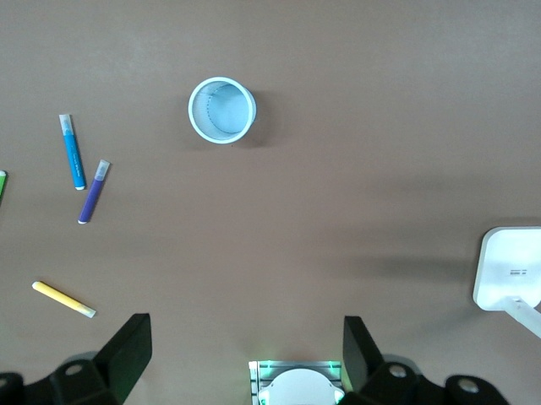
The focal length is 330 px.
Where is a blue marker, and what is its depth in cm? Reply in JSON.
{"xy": [73, 158], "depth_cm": 57.4}
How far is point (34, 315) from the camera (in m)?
0.689
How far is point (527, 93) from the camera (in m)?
0.522
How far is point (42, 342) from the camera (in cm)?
70.9
